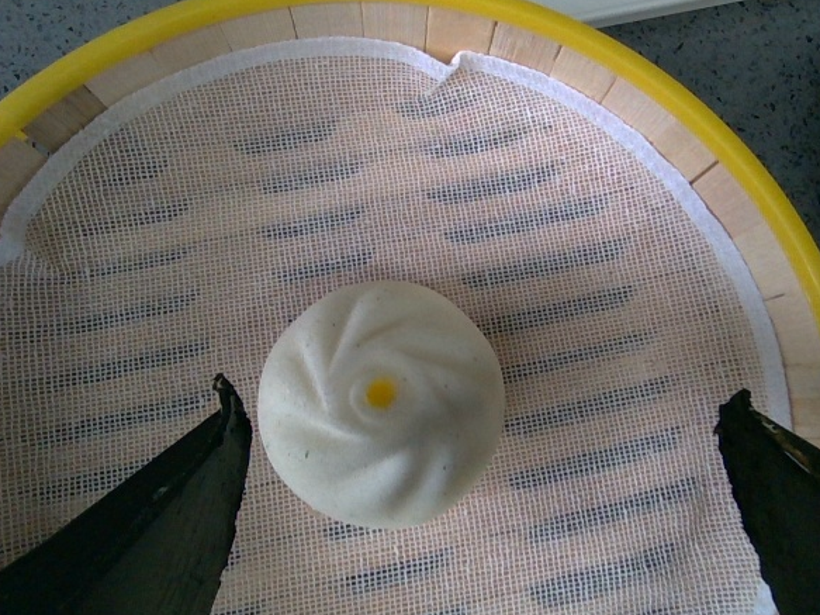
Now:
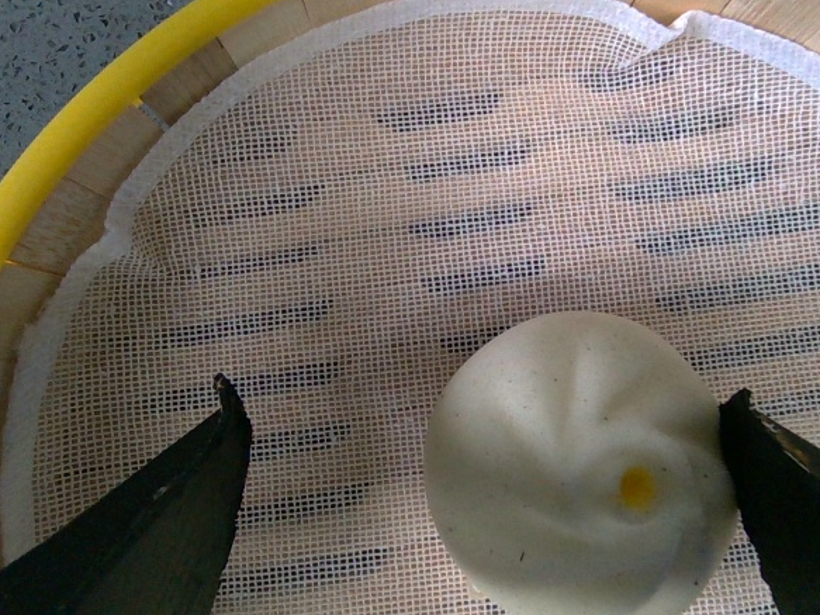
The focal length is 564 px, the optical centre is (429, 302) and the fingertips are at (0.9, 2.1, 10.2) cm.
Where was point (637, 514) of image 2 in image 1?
[379, 412]
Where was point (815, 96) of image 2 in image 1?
[566, 110]
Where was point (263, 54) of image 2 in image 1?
[127, 96]
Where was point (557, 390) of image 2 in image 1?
[333, 332]
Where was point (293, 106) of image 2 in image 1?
[161, 136]
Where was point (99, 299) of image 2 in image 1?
out of view
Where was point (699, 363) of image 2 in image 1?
[499, 327]
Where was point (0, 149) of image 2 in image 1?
out of view
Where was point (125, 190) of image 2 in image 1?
[17, 205]
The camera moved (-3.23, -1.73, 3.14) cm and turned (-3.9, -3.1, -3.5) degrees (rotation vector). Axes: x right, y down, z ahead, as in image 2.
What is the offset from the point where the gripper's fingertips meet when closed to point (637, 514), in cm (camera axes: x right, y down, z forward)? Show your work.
In image 1: (379, 412)
Lens distortion: small
Corrected for the turn = (379, 412) rotated by (3.9, 3.1, 3.5) degrees = (405, 370)
Shift in x = 405 − 637 = -232 px
Pixels from centre = 405 − 429 = -24 px
Depth = (focal length × move right − pixels from centre × move ahead) ÷ shift = (564 × (-3.23) − (-24) × 3.14) ÷ (-232) = (-1821.72 − (-75.36)) ÷ (-232) = -1746.36 ÷ (-232) = 7.5 cm
Right of the camera = (x − centre x) × depth ÷ focal length = (637 − 429) × 7.5 ÷ 564 = 2.8 cm
Down from the camera = (y − centre y) × depth ÷ focal length = (514 − 302) × 7.5 ÷ 564 = 2.8 cm
From the fingertips = (right, down, depth) − fingertips = (2.8, 2.8, 7.5) − (0.9, 2.1, 10.2) = (1.9, 0.7, -2.7) cm
Would the fingertips close on that exact spot? maybe
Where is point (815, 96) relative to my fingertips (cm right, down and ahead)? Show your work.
In image 1: (566, 110)
Lens distortion: small
Corrected for the turn = (566, 110) rotated by (3.9, 3.1, 3.5) degrees = (616, 73)
Shift in x = 616 − 815 = -199 px
Pixels from centre = 616 − 429 = 187 px
Depth = (focal length × move right − pixels from centre × move ahead) ÷ shift = (564 × (-3.23) − 187 × 3.14) ÷ (-199) = (-1821.72 − 587.18) ÷ (-199) = -2408.9 ÷ (-199) = 12.1 cm
Right of the camera = (x − centre x) × depth ÷ focal length = (815 − 429) × 12.1 ÷ 564 = 8.3 cm
Down from the camera = (y − centre y) × depth ÷ focal length = (96 − 302) × 12.1 ÷ 564 = -4.4 cm
From the fingertips = (right, down, depth) − fingertips = (8.3, -4.4, 12.1) − (0.9, 2.1, 10.2) = (7.4, -6.5, 1.9) cm
Would the fingertips close on that exact spot? no
